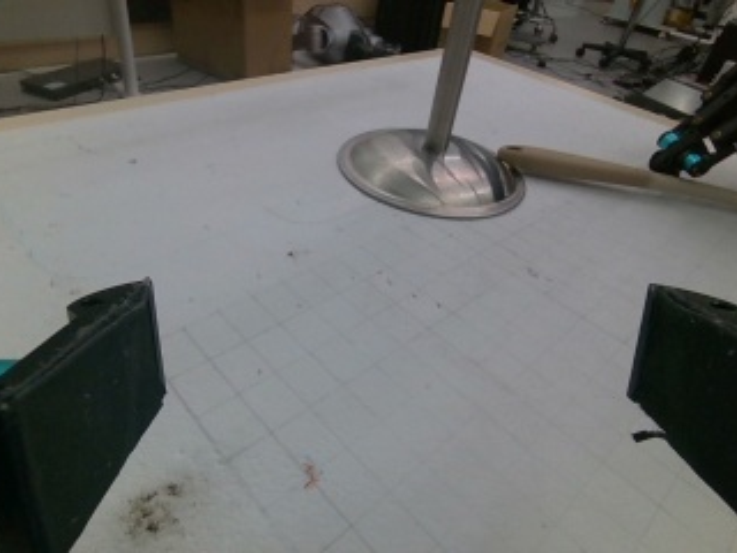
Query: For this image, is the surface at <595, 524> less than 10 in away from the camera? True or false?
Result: true
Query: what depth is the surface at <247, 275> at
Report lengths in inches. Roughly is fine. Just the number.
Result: 11
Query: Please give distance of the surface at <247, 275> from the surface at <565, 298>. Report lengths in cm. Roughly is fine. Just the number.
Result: 18
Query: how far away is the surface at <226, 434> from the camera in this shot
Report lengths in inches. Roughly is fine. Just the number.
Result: 8
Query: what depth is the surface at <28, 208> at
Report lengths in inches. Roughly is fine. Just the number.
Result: 11
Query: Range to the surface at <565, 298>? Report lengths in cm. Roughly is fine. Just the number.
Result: 30
